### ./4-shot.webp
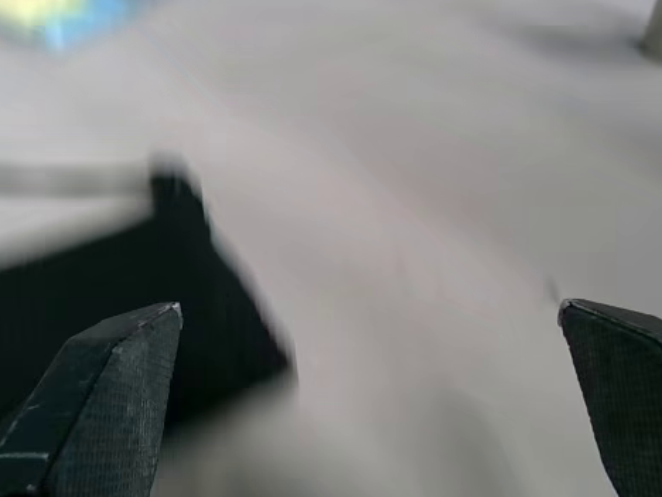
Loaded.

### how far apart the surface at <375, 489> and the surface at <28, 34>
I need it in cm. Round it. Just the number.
31

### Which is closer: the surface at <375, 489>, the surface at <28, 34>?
surface at <375, 489>

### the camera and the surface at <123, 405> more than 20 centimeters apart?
no

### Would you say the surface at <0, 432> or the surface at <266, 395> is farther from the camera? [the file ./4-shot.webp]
surface at <266, 395>

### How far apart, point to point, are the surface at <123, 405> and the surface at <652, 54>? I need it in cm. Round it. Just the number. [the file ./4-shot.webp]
38

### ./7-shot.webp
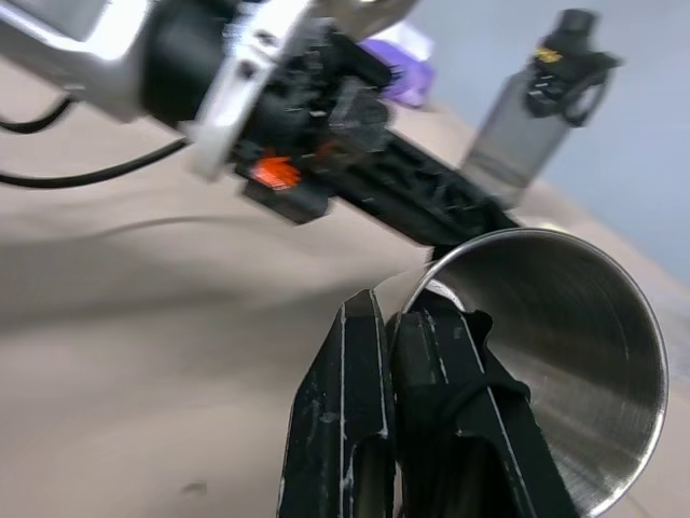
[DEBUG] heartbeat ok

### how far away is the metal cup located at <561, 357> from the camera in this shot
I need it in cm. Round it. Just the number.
12

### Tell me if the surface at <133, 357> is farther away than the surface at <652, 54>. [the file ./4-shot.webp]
no

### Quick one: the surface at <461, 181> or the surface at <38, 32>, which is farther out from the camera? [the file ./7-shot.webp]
surface at <461, 181>

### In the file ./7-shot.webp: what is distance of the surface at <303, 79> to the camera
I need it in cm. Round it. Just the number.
13

